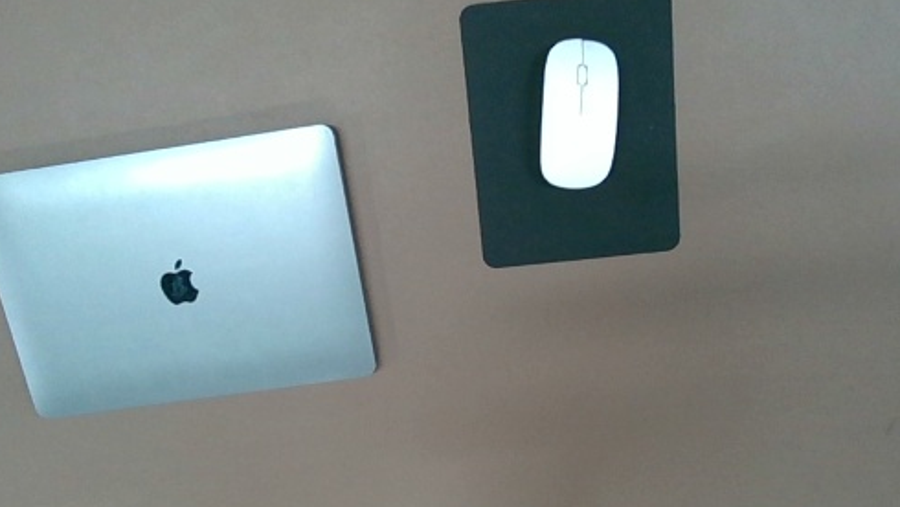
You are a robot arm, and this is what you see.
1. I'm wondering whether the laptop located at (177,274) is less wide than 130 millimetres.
no
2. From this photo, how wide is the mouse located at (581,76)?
57 millimetres
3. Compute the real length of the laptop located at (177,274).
308 millimetres
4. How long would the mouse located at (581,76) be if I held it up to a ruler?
113 millimetres
